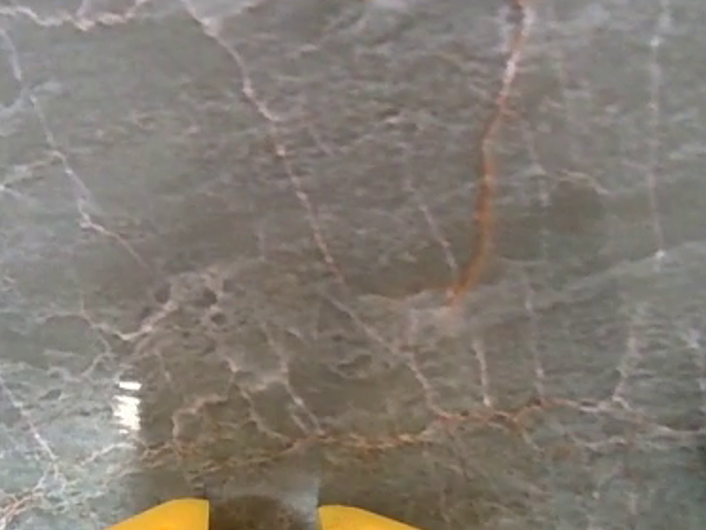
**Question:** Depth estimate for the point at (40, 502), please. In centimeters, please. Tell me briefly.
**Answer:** It's roughly 9.4 centimeters from the lens.

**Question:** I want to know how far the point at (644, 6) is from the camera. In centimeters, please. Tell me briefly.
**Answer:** 7.0 centimeters, roughly.

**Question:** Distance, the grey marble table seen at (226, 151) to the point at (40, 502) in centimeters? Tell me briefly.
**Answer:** Around 5.5 centimeters.

